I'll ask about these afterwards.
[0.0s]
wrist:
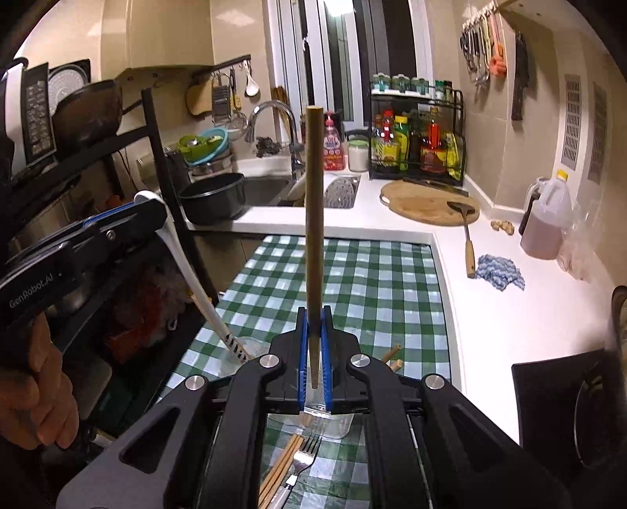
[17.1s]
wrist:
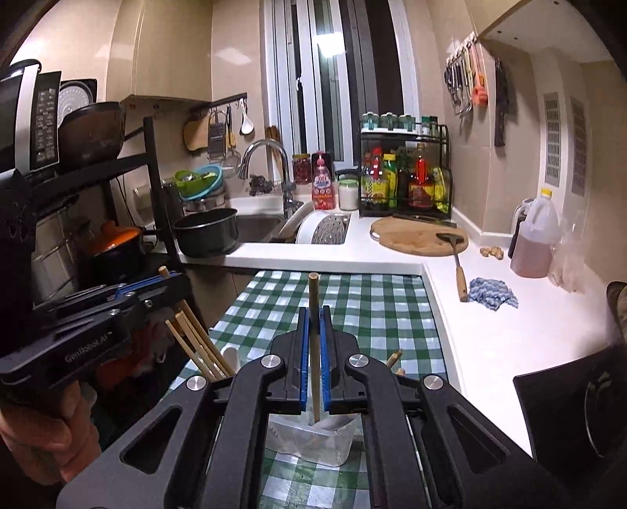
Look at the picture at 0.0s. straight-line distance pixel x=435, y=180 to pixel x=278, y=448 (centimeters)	98.5
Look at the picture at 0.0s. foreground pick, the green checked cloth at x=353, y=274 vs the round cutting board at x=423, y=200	green checked cloth
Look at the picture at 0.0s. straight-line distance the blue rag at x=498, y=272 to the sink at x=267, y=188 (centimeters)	89.6
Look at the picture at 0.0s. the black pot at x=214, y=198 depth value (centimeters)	63.9
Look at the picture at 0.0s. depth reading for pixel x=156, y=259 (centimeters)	68.2
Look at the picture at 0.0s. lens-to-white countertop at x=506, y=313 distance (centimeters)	33.8
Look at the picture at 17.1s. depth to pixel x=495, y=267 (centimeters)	54.1
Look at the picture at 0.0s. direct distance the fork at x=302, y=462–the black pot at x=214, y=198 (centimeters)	66.1
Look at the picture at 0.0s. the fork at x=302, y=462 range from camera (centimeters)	24.0
